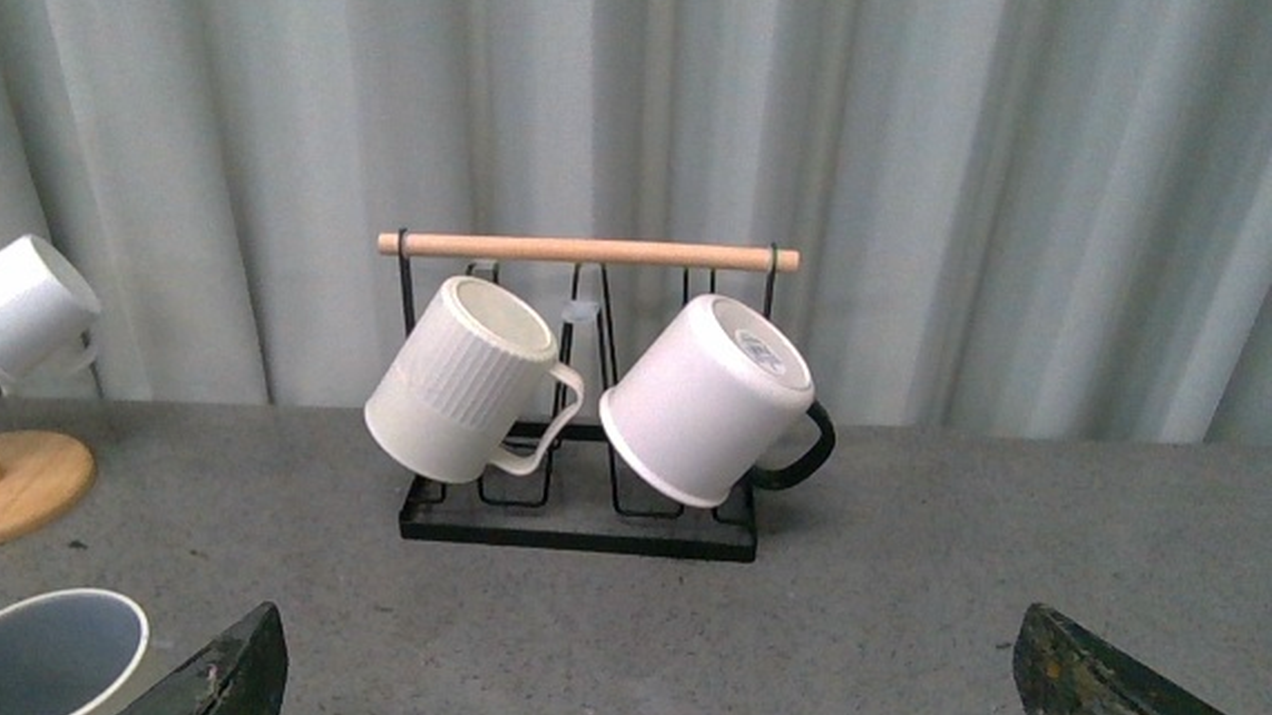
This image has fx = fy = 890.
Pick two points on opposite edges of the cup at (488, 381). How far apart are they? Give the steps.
Actual span ≈ 11.6 cm
Endpoints: (427, 475), (534, 311)
Apparent span = √((534 − 427)² + (475 − 311)²) = 196 px
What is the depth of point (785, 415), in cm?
46.8
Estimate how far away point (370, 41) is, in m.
0.565
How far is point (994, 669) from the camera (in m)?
0.472
